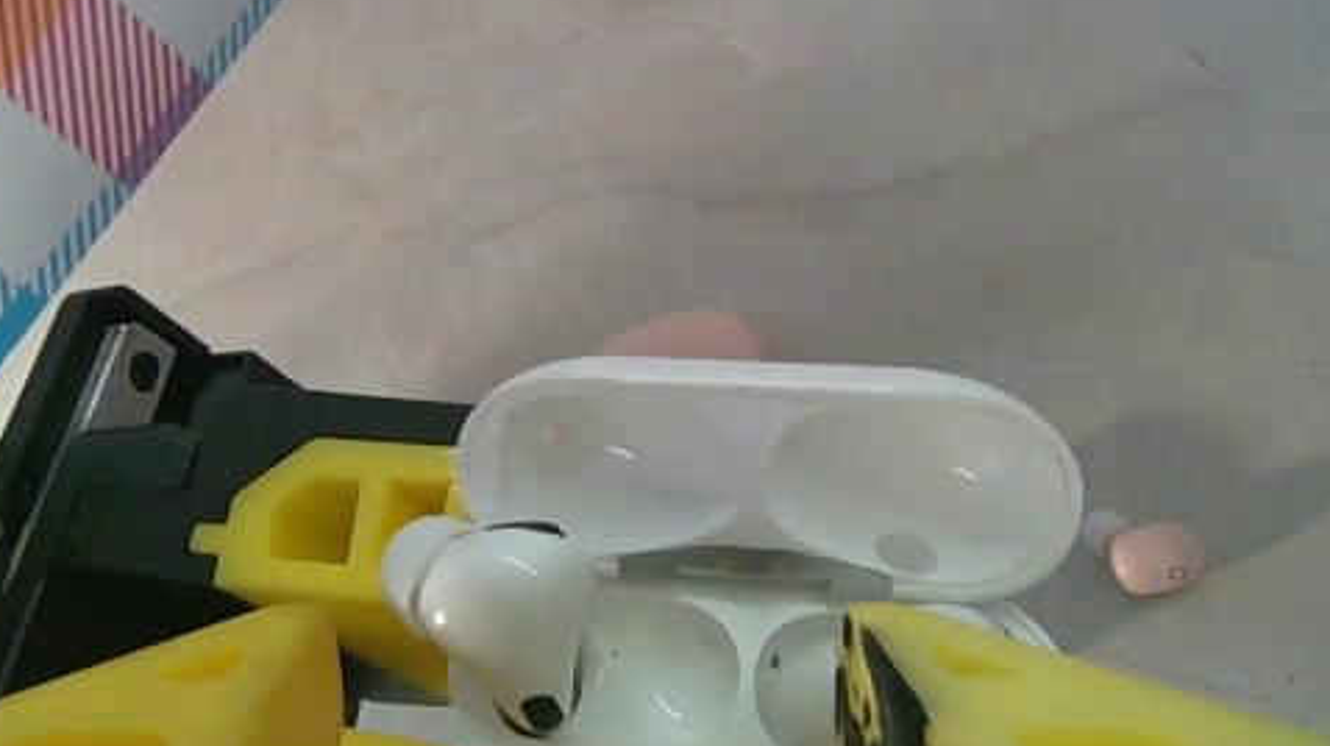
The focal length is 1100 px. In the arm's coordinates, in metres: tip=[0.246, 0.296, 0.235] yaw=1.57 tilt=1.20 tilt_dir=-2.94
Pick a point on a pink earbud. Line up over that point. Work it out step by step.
Pink earbud: at (1153, 558)
Spot straight below the gripper: (663, 711)
Gap right in the picture ≈ 0.049 m
Gap up in the picture ≈ 0.078 m
Picture right, in the arm's axes = (cos(yaw), sin(yaw)) = (cos(1.57), sin(1.57)) = (0.001, 1.000)
Picture up, in the arm's axes = (-sin(yaw), cos(yaw)) = (-1.000, 0.001)
Move = gap right × picture right + gap up × picture up = 0.049 × (0.001, 1.000) + 0.078 × (-1.000, 0.001) = (-0.078, 0.049) m
New position = tip + move = (0.246, 0.296) + (-0.078, 0.049) = (0.168, 0.345) m
Length of the move = √((-0.078)² + 0.049²) = 0.092 m
Already lined up (within 0.02 m)? 0.092 ≥ 0.02, so no
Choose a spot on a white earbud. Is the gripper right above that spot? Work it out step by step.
White earbud: at (499, 594)
Spot straight below the gripper: (663, 711)
Gap right in the picture ≈ -0.008 m
Gap up in the picture ≈ 0.007 m
Picture right, in the arm's axes = (cos(yaw), sin(yaw)) = (cos(1.57), sin(1.57)) = (0.001, 1.000)
Picture up, in the arm's axes = (-sin(yaw), cos(yaw)) = (-1.000, 0.001)
Move = gap right × picture right + gap up × picture up = -0.008 × (0.001, 1.000) + 0.007 × (-1.000, 0.001) = (-0.007, -0.008) m
New position = tip + move = (0.246, 0.296) + (-0.007, -0.008) = (0.239, 0.288) m
Length of the move = √((-0.007)² + (-0.008)²) = 0.011 m
Lined up (within 0.02 m)? 0.011 < 0.02, so yes
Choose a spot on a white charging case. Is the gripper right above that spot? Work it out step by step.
White charging case: at (919, 482)
Spot straight below the gripper: (663, 711)
Gap right in the picture ≈ 0.027 m
Gap up in the picture ≈ 0.018 m
Picture right, in the arm's axes = (cos(yaw), sin(yaw)) = (cos(1.57), sin(1.57)) = (0.001, 1.000)
Picture up, in the arm's axes = (-sin(yaw), cos(yaw)) = (-1.000, 0.001)
Move = gap right × picture right + gap up × picture up = 0.027 × (0.001, 1.000) + 0.018 × (-1.000, 0.001) = (-0.018, 0.027) m
New position = tip + move = (0.246, 0.296) + (-0.018, 0.027) = (0.228, 0.323) m
Length of the move = √((-0.018)² + 0.027²) = 0.032 m
Lined up (within 0.02 m)? 0.032 ≥ 0.02, so no
